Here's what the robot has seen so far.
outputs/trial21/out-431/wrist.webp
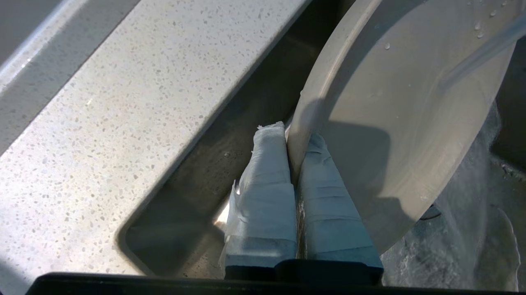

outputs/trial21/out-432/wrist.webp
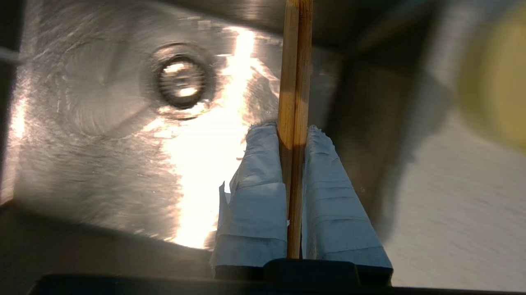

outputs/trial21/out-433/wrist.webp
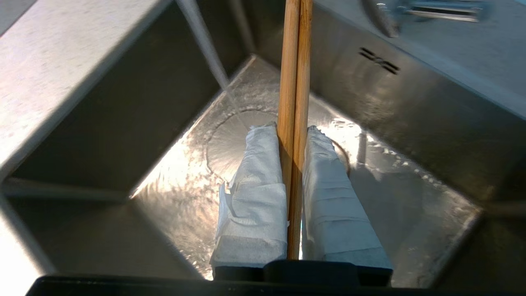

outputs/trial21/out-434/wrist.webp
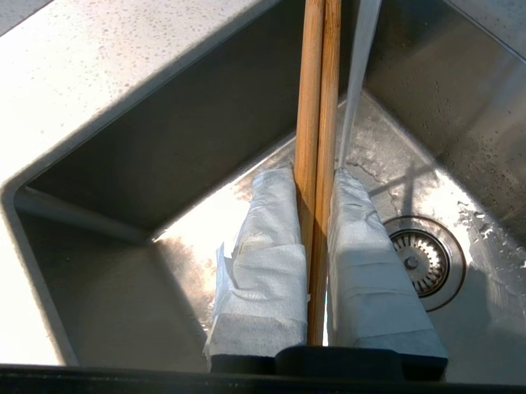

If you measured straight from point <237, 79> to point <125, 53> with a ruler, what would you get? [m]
0.11 m.
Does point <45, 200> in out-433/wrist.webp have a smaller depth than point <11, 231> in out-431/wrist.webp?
No.
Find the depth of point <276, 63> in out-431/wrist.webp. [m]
0.31 m.
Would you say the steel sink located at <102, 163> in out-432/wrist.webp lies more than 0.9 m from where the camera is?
No.
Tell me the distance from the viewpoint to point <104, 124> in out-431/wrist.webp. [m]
0.27 m.
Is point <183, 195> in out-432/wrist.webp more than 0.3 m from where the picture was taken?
Yes.
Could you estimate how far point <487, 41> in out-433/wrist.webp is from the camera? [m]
0.26 m.
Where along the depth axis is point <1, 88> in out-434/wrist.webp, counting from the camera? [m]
0.34 m.
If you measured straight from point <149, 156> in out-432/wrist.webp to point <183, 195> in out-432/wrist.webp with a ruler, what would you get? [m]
0.08 m.
